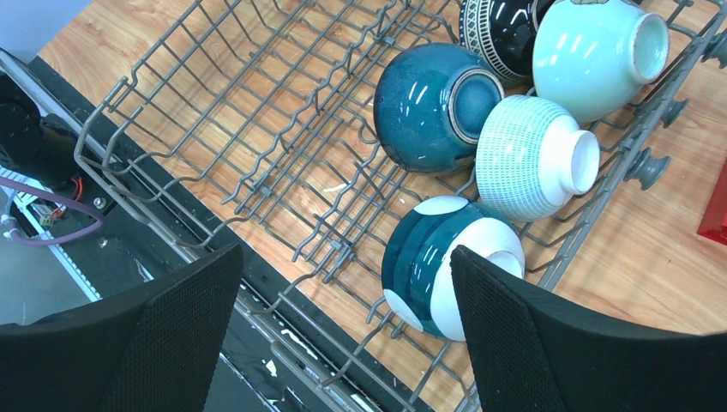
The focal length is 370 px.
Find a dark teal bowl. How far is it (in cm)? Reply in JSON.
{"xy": [440, 92], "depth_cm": 28.8}
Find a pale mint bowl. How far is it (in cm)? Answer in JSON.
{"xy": [602, 40], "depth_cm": 28.8}
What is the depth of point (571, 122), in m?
0.285
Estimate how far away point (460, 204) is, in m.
0.273
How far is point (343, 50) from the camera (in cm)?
46.2
